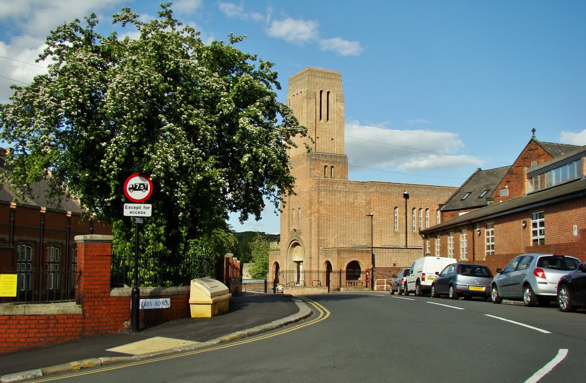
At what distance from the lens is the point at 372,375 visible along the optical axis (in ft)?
23.4

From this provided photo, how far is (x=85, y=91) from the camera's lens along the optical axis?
45.6ft

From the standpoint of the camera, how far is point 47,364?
904 centimetres

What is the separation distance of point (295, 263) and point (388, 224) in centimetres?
1255

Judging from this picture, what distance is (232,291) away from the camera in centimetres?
2795

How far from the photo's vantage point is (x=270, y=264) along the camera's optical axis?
247 feet

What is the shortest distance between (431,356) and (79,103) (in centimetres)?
1039

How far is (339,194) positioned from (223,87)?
2060 inches

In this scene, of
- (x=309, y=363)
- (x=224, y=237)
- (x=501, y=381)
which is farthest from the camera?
(x=224, y=237)

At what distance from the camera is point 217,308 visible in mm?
14562

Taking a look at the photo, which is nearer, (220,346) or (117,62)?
(220,346)

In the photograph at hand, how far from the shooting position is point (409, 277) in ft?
95.0

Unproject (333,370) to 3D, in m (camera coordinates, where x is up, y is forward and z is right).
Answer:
(-2.41, 7.52, 0.54)

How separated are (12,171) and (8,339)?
219 inches

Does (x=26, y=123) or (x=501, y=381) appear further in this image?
(x=26, y=123)

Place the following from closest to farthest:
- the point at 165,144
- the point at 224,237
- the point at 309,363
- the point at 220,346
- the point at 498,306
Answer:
1. the point at 309,363
2. the point at 220,346
3. the point at 165,144
4. the point at 498,306
5. the point at 224,237

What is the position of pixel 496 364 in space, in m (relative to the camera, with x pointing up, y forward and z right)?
(-2.39, 7.70, 2.80)

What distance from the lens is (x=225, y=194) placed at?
18.5 meters

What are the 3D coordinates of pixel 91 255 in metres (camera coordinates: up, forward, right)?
(-1.36, 11.97, -4.31)

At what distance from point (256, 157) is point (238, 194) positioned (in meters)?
2.63

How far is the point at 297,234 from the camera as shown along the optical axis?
6881cm

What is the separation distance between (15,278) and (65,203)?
2306cm

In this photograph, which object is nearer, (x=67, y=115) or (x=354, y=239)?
(x=67, y=115)
